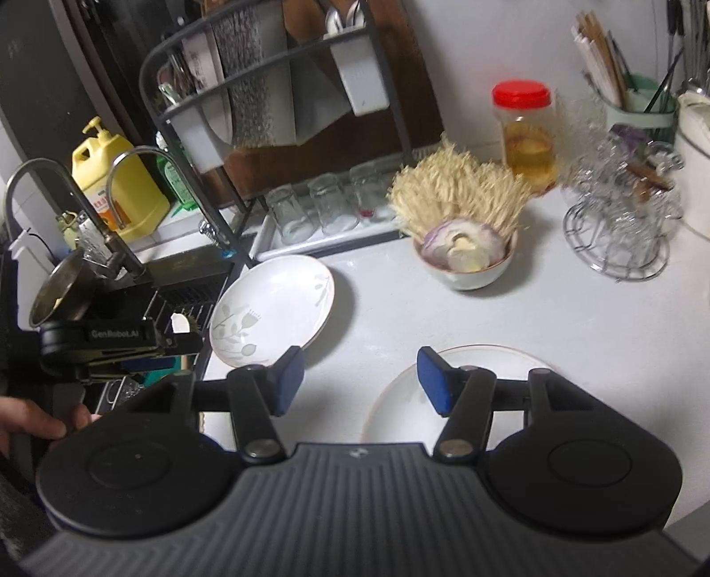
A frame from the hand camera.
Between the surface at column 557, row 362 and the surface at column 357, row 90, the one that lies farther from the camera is the surface at column 357, row 90.
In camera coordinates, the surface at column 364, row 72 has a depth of 326mm.
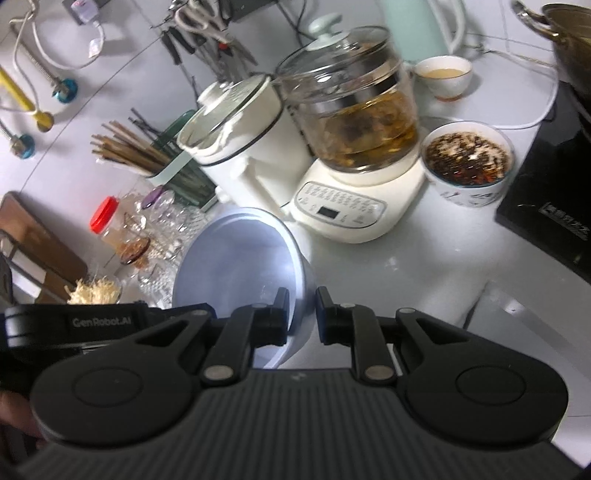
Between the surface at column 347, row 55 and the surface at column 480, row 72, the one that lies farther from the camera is the surface at column 480, row 72.
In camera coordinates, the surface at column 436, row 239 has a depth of 306mm.
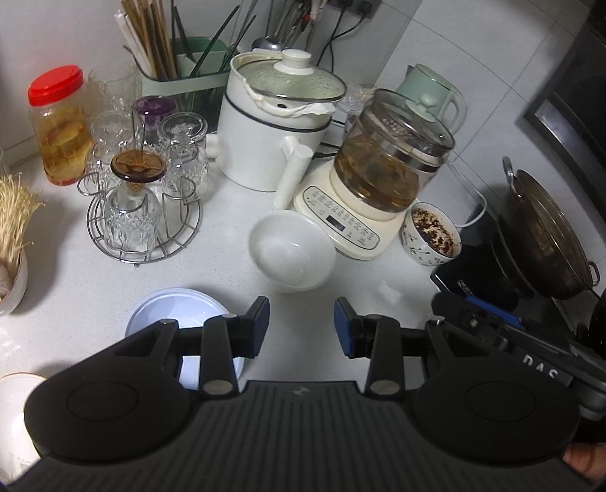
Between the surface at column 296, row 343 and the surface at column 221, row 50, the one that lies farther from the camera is the surface at column 221, row 50.
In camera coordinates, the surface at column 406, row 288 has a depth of 457mm.
